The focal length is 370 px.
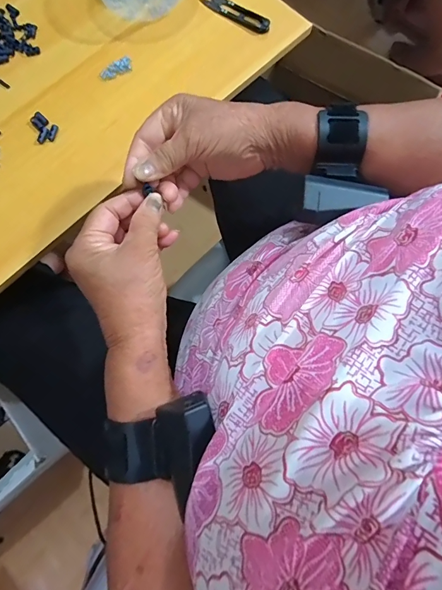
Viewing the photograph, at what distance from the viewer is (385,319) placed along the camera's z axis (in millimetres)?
191

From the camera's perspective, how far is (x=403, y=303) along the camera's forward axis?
0.191 m

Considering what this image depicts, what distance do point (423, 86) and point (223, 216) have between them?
578 mm

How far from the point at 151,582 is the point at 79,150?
0.399m

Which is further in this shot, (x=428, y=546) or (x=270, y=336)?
(x=270, y=336)

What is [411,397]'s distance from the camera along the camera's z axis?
17.0cm

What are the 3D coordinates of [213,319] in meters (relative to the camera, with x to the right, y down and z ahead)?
(-0.008, 0.018, 0.316)

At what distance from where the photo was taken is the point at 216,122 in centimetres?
27.4

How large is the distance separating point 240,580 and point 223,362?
114mm

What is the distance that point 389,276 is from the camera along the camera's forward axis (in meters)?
0.209

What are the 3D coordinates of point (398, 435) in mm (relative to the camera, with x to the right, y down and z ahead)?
(68, 53, 161)

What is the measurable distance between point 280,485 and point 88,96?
0.444m

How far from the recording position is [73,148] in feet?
1.357

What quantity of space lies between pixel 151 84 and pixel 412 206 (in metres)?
0.348

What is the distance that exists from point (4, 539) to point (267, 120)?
96.7 cm

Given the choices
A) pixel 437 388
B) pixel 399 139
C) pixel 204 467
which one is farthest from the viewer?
pixel 399 139

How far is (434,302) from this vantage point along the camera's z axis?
189mm

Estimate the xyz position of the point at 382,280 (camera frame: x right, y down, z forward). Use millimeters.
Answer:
(86, -10, 209)

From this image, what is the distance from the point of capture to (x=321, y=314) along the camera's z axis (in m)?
0.231

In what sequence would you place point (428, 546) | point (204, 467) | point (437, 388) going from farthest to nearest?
point (204, 467) > point (437, 388) > point (428, 546)

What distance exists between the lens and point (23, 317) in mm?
436

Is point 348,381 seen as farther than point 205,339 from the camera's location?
No

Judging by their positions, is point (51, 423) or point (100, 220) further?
point (51, 423)
